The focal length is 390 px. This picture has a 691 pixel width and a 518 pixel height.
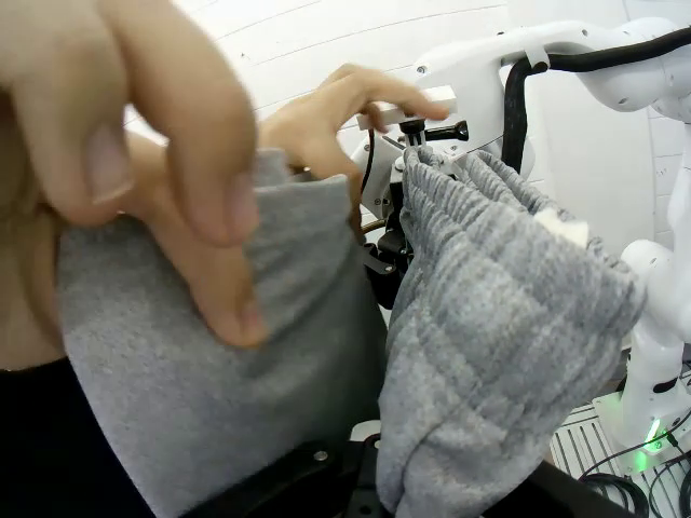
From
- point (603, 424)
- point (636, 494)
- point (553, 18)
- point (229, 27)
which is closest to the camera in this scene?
point (636, 494)

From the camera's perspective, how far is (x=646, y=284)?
496 mm

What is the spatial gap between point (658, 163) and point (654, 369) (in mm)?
1388

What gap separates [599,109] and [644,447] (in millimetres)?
1390

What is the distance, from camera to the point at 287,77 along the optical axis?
1563 mm

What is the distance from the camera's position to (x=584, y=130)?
4.505 ft

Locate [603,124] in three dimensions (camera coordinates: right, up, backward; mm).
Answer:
(1112, 602, -1344)

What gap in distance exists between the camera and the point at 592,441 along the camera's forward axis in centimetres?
63.4

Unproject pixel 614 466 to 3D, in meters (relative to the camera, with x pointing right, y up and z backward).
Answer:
(0.526, -0.394, -0.554)

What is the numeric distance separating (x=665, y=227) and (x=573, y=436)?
140.9 cm

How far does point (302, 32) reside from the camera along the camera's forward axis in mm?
1492

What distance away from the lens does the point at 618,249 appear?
4.950 feet

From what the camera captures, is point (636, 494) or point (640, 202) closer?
point (636, 494)

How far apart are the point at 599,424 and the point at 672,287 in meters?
0.391

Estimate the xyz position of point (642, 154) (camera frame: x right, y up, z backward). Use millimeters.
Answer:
(1346, 495, -1343)

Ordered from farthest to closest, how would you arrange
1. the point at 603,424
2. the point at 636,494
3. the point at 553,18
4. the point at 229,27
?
the point at 229,27, the point at 553,18, the point at 603,424, the point at 636,494

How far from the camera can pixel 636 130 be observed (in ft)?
4.315

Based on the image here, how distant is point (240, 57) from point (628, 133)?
1782 millimetres

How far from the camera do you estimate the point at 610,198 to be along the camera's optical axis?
1.442 meters

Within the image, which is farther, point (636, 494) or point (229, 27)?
point (229, 27)

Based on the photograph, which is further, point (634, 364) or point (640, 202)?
point (640, 202)

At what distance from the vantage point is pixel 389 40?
4.768ft

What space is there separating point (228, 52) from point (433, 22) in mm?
924
